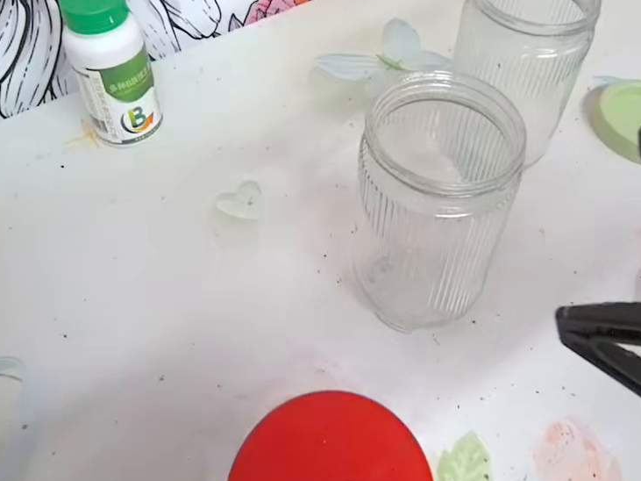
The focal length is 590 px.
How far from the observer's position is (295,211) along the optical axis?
1.354 feet

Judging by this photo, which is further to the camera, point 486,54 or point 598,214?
point 598,214

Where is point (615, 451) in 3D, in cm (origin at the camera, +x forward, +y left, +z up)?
(31.9, -16.1, -10.6)

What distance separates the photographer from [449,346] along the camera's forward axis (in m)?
0.354

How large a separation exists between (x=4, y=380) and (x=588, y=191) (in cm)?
39.6

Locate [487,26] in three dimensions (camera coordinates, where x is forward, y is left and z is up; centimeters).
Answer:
(33.0, -9.7, 11.6)

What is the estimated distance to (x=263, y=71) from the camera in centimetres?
50.0

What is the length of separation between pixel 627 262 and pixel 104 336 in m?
0.337

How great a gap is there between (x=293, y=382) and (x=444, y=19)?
0.364 metres

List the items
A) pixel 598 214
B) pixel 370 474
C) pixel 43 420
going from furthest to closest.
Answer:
pixel 598 214
pixel 43 420
pixel 370 474

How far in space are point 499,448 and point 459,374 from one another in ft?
0.142

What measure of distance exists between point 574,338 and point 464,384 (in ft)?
0.503

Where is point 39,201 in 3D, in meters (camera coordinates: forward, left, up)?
(0.416, 0.191, 0.027)

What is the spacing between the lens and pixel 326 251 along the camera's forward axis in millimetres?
395

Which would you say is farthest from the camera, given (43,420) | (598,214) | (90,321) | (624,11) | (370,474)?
(624,11)

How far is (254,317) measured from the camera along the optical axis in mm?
366

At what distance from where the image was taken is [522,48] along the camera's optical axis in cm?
32.8

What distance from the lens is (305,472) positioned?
18.5cm

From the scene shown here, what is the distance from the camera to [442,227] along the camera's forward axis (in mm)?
271

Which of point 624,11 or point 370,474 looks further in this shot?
point 624,11

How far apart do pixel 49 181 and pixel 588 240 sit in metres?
0.380

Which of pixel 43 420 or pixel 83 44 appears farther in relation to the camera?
pixel 83 44

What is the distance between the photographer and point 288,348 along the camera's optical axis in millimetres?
354
